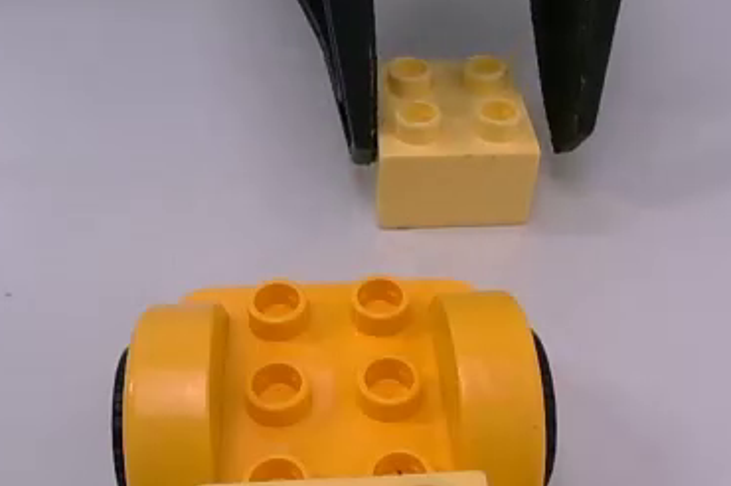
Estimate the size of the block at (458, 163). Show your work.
Real size ≈ 3.6 cm
Opposite edges: (456, 62), (460, 224)
Apparent size = √((460 - 456)² + (224 - 62)²) = 162 px
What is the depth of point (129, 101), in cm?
20.1
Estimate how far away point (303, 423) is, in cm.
10.9
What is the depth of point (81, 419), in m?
0.138
